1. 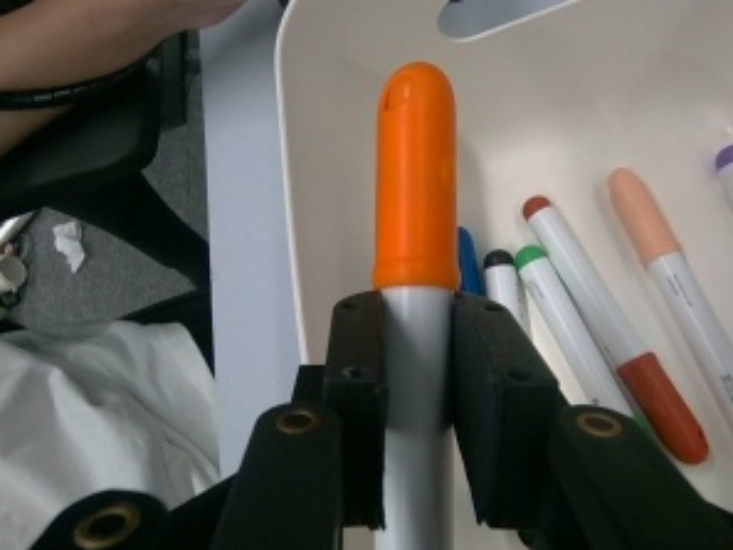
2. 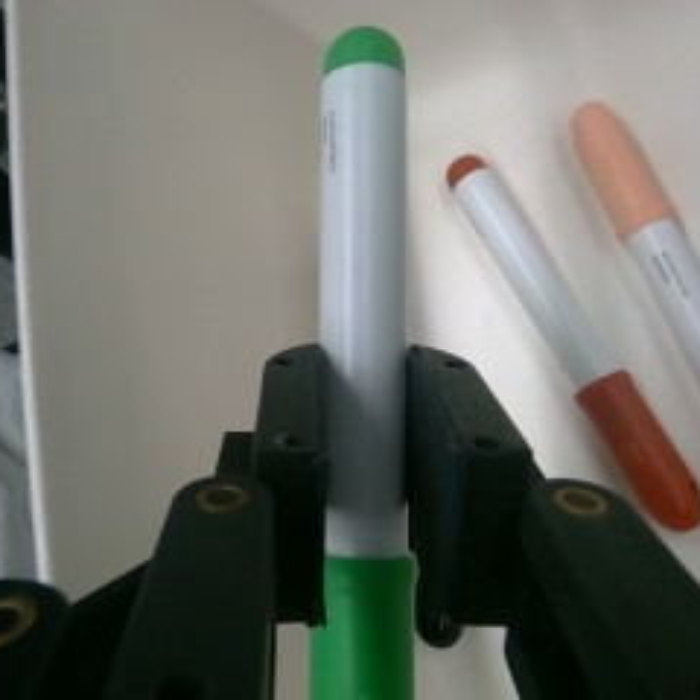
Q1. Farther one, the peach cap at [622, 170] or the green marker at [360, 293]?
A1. The peach cap

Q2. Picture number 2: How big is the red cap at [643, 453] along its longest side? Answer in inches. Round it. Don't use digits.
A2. Two inches

